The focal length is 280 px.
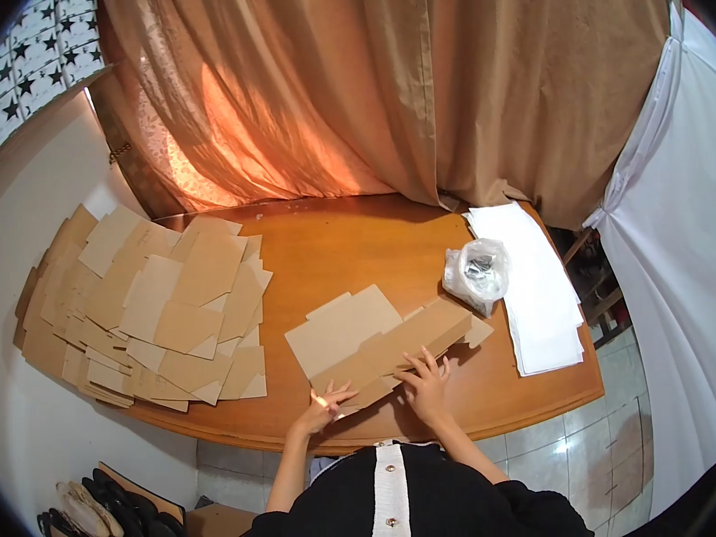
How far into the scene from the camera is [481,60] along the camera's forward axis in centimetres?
45.5

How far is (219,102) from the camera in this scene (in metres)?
0.586

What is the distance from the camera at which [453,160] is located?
2.485 feet

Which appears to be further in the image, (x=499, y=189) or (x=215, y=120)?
(x=499, y=189)

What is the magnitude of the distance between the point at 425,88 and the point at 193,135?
1.995ft

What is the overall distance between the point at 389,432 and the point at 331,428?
0.406 ft

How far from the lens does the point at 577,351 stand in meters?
0.548

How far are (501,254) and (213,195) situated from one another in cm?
97.8

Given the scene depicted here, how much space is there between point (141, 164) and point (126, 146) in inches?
3.98

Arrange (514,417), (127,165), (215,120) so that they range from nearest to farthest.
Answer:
1. (514,417)
2. (215,120)
3. (127,165)

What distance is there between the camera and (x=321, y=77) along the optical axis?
1.764 ft

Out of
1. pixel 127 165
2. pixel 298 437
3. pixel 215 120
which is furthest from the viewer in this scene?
pixel 127 165

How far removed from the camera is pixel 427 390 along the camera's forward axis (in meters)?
0.441

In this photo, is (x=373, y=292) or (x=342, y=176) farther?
(x=342, y=176)

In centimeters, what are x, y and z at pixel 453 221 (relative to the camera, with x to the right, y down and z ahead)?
(30.2, -14.8, 82.9)

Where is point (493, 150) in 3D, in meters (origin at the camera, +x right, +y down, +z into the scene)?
(0.417, -0.365, 0.721)

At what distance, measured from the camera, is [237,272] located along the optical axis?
73.4cm

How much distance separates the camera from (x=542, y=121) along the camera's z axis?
61.8cm

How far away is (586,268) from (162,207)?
247.4cm

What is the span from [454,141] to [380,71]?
306mm

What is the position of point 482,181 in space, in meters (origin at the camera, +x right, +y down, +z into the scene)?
(0.382, -0.266, 0.760)

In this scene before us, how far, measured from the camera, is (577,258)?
1.566 meters

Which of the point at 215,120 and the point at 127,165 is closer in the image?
the point at 215,120
